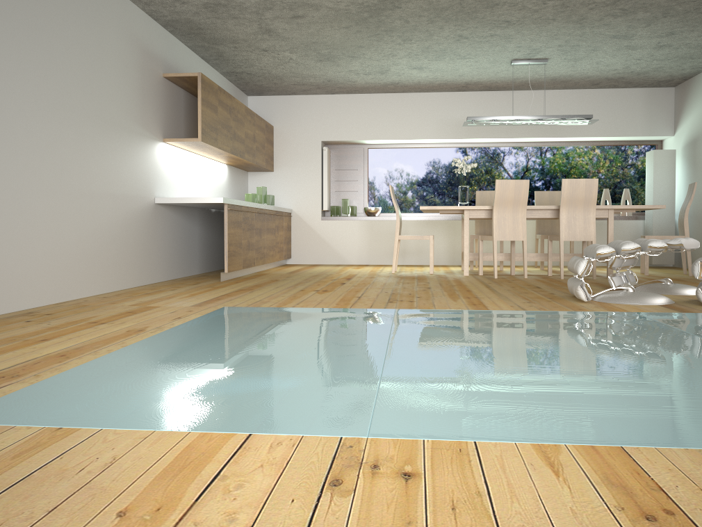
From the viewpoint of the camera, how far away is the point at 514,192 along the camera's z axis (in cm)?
632

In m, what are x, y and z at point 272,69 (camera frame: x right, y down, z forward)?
(-0.96, -2.36, 7.41)

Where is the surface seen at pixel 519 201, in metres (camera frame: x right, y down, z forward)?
(1.74, -0.64, 6.35)

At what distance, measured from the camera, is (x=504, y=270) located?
7554 millimetres

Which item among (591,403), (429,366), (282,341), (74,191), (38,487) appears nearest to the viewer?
(38,487)

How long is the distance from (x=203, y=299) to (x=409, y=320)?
1.71m

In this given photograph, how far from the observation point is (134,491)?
1185 millimetres

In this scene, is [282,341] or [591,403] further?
[282,341]

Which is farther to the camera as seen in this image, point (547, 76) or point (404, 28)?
point (547, 76)

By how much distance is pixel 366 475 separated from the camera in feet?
4.13

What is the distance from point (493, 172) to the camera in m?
9.05

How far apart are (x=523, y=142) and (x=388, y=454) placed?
8255 millimetres

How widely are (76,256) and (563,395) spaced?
3.68 m

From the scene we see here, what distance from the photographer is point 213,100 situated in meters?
6.23

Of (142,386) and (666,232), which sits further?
(666,232)

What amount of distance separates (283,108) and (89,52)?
177 inches

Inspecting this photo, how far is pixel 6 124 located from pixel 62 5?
3.62 feet

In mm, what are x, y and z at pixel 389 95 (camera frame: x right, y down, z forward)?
(550, -2394, 8715)

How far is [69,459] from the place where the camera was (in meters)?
1.35

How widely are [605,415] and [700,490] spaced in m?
0.48

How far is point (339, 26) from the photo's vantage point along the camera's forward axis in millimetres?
5830

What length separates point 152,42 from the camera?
5641 mm

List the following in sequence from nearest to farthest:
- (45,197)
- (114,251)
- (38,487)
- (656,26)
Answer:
1. (38,487)
2. (45,197)
3. (114,251)
4. (656,26)
